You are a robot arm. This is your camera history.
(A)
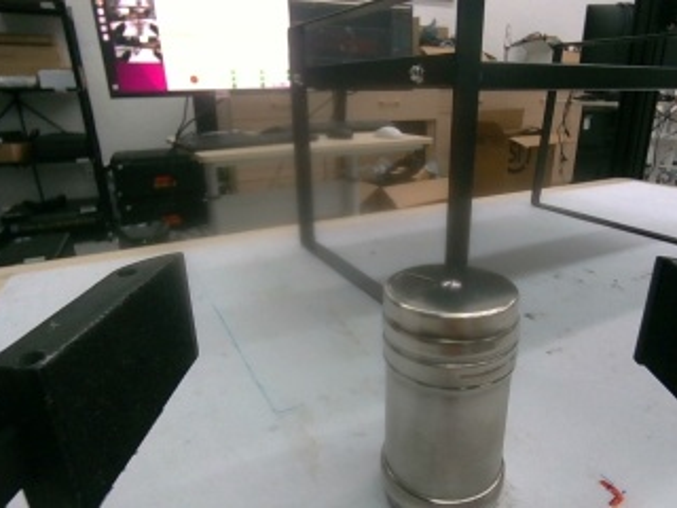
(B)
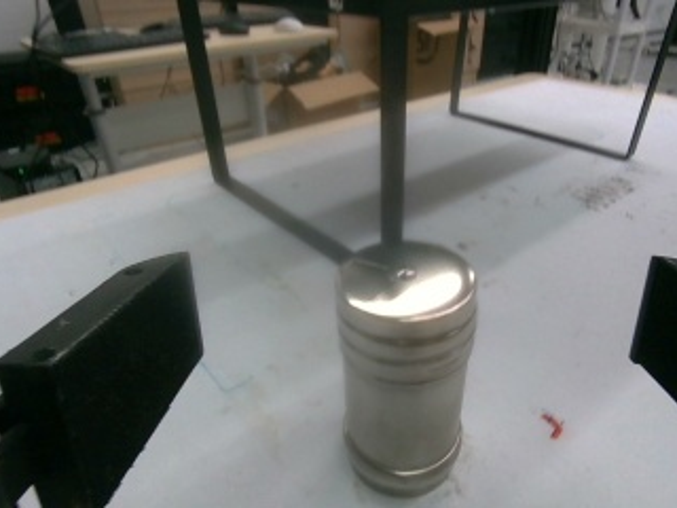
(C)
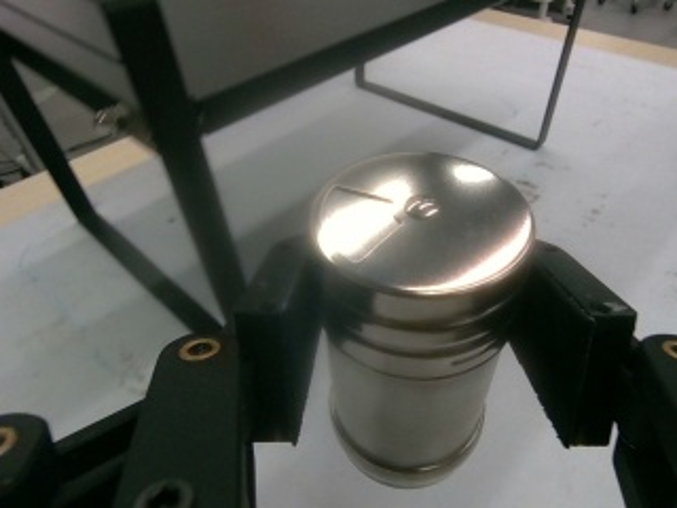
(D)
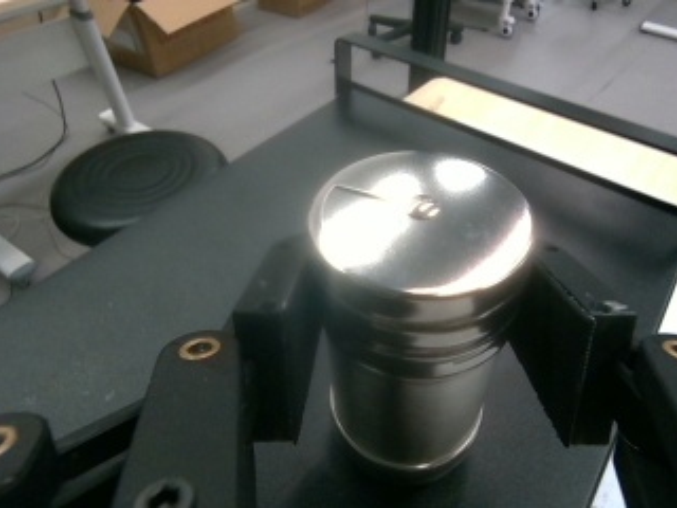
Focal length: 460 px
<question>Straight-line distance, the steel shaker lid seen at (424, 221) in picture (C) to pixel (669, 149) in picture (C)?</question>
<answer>417 millimeters</answer>
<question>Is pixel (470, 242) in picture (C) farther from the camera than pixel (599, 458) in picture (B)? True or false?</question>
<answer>false</answer>
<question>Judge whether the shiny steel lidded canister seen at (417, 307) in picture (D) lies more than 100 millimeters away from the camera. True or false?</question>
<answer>false</answer>
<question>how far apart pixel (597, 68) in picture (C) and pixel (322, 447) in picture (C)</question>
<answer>506 millimeters</answer>
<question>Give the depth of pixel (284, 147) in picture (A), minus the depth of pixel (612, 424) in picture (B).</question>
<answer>1195 millimeters</answer>
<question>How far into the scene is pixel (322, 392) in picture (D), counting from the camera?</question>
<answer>140 millimeters</answer>
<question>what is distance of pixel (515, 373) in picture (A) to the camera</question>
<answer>228 millimeters</answer>
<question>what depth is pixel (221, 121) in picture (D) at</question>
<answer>1766 millimeters</answer>
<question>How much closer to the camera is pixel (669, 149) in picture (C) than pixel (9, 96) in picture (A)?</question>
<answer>2232 millimeters</answer>
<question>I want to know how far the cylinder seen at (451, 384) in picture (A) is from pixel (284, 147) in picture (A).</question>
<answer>1306 millimeters</answer>
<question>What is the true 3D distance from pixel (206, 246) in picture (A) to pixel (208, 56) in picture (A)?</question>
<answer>1322 millimeters</answer>
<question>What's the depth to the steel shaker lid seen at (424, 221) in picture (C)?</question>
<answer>68 millimeters</answer>
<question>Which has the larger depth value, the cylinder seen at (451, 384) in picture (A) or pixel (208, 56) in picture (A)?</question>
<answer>pixel (208, 56) in picture (A)</answer>
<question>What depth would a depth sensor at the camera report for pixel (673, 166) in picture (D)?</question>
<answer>488 millimeters</answer>
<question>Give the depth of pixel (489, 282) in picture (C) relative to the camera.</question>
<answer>61 millimeters</answer>
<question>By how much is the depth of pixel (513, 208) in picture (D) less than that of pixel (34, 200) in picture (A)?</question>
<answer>2704 millimeters</answer>
